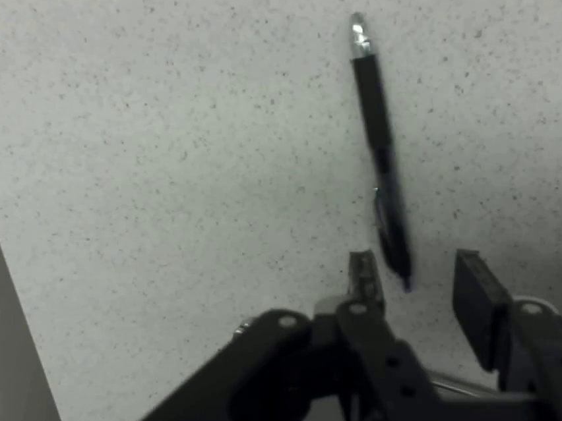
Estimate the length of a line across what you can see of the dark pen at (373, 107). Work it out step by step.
Real size ≈ 13.4 cm
Endpoints: (360, 13), (398, 274)
Size in the image = √((398 - 360)² + (274 - 13)²) = 264 px
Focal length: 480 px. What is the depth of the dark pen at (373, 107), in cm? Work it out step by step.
Distance = focal length × real size / size in the image = 480 × 13.4 / 264 = 24.4 cm
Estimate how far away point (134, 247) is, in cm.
29.5
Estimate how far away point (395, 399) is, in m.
0.087
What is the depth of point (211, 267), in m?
0.291
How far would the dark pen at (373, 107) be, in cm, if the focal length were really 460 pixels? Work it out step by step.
Distance = focal length × real size / size in the image = 460 × 13.4 / 264 = 23.3 cm
